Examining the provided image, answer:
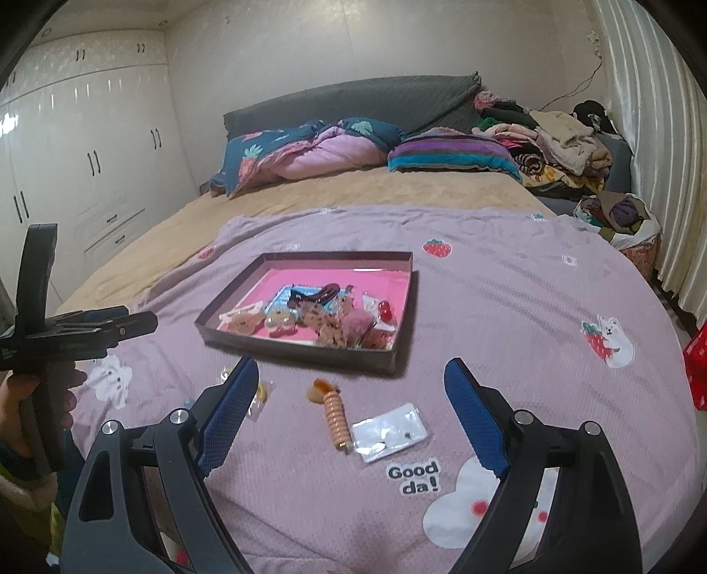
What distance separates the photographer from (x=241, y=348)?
353mm

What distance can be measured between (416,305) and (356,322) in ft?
0.40

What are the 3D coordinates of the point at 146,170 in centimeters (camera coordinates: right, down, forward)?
(-196.4, -114.9, 187.3)

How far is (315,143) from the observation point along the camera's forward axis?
1299mm

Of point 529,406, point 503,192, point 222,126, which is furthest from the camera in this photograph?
point 222,126

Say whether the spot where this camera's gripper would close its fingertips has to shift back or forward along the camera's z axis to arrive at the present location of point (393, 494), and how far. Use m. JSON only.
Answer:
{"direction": "forward", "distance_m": 0.054}

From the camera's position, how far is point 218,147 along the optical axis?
7.364 feet

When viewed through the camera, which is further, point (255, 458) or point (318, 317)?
point (318, 317)

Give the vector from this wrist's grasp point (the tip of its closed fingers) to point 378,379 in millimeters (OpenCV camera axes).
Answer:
(30, 64, 163)

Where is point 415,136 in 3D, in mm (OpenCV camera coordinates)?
(328, -784, 1204)

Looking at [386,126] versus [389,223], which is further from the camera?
[386,126]

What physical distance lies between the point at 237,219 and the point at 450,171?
93.2cm

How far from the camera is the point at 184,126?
211.3 centimetres

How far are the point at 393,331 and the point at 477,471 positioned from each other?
0.20m

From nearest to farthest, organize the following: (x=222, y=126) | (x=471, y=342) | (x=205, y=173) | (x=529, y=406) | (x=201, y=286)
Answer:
1. (x=529, y=406)
2. (x=471, y=342)
3. (x=201, y=286)
4. (x=222, y=126)
5. (x=205, y=173)

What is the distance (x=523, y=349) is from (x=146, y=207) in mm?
2860

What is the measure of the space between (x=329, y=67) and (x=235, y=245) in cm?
201.5

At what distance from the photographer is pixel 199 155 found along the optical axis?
231.4 cm

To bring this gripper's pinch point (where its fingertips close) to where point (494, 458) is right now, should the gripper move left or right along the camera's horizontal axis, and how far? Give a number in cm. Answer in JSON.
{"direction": "right", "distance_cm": 4.3}

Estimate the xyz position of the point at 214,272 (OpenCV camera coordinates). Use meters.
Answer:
(-0.302, -0.039, 0.550)

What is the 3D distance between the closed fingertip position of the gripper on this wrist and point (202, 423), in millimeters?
77

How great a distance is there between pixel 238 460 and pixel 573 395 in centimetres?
37.1

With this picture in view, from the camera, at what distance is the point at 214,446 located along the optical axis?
0.223 feet

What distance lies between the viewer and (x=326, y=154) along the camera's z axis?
1272 mm

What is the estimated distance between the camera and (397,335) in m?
0.30

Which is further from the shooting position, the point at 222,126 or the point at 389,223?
the point at 222,126

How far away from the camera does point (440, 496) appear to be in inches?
6.82
